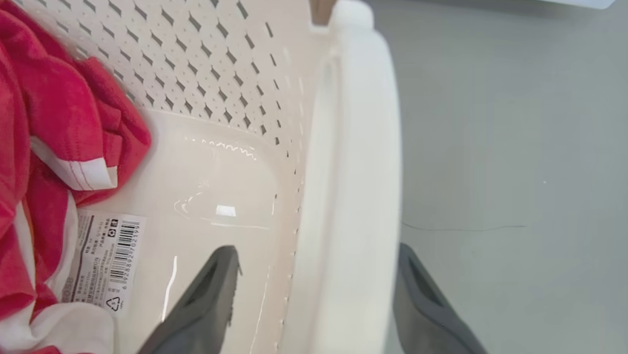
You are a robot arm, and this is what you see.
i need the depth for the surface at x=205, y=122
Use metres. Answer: Approximately 0.206 metres.
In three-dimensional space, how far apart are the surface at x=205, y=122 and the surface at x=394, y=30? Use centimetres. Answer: Approximately 14.4 centimetres.
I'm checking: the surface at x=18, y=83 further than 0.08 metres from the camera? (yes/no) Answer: Yes.
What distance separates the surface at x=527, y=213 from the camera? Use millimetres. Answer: Approximately 228 millimetres.
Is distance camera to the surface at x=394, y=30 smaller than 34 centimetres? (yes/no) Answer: Yes.
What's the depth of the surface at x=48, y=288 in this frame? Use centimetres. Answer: Approximately 16.4 centimetres.
